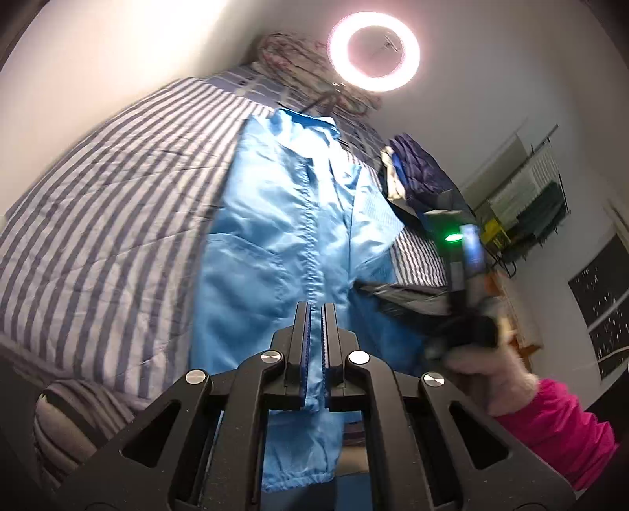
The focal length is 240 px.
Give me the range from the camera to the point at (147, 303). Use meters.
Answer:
~0.181 meters.
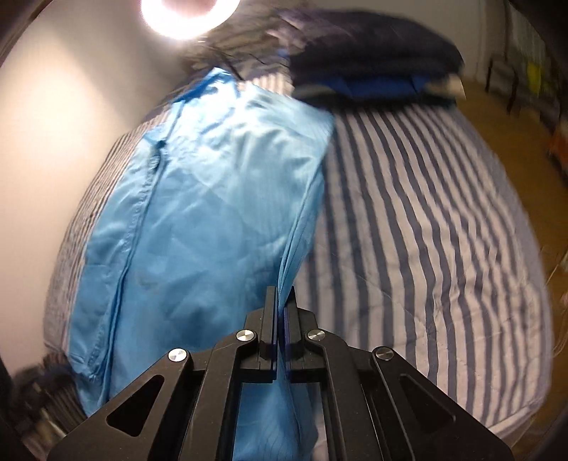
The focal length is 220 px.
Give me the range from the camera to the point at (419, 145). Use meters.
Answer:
~0.207 meters.
